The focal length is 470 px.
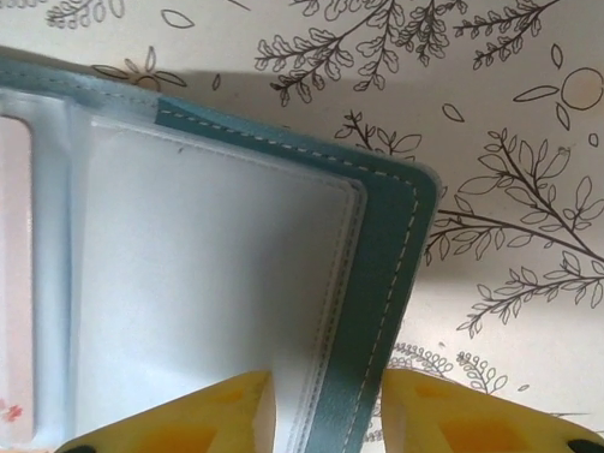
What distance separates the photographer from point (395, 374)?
8.7 centimetres

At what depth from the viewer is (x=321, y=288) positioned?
0.347 feet

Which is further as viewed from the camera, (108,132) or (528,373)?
(528,373)

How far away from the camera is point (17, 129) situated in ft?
0.319

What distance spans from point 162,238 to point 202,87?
0.034 metres

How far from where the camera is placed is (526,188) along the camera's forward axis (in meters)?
0.105

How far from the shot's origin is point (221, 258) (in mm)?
105

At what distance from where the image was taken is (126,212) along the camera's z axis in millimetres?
104

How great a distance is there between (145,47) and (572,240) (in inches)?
4.18

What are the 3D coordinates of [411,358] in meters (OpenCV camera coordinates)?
(0.029, 0.035, 0.124)

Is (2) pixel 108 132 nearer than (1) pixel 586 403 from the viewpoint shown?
Yes

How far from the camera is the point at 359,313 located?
107mm

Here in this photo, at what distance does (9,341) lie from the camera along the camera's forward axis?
0.115 m

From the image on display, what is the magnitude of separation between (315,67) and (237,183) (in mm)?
29

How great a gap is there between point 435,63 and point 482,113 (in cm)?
1.5

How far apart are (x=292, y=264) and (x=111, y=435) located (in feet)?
0.160

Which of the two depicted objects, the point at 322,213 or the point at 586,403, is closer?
the point at 322,213

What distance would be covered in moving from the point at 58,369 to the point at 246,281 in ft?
0.180

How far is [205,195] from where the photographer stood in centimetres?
10.1

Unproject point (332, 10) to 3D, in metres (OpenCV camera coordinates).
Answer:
(0.006, -0.044, 0.093)

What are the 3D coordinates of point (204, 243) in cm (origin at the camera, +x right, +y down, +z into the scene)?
(-2.1, 0.4, 10.5)
